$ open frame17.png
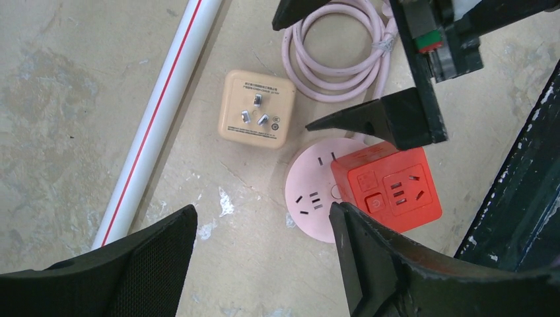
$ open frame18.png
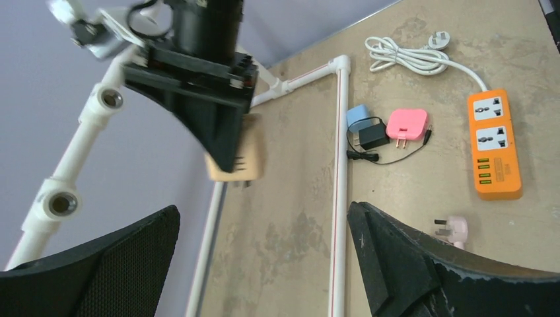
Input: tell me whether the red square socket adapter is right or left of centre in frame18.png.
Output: Right
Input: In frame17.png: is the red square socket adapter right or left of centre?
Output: Right
